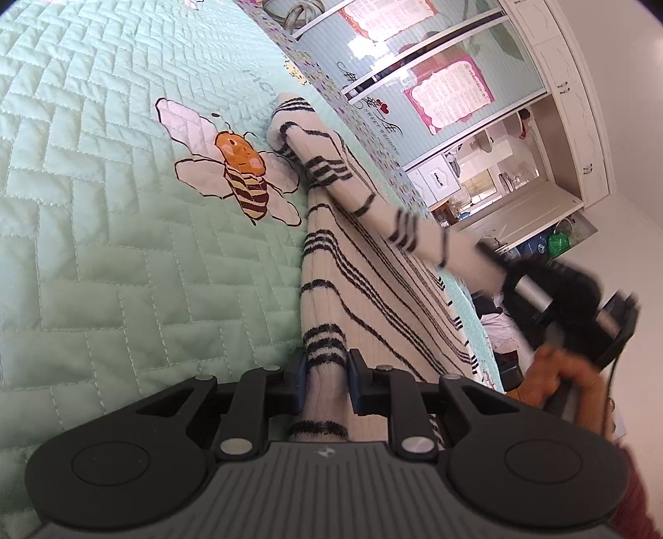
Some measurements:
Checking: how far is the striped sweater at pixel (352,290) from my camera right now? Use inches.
around 8.4 inches
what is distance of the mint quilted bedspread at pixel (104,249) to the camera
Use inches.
around 3.4 inches
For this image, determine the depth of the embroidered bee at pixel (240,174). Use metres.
around 0.190 metres
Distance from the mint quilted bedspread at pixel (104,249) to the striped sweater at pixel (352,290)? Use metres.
around 0.160 metres
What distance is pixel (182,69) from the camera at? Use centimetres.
around 18.5 centimetres
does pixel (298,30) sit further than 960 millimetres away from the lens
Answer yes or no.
yes
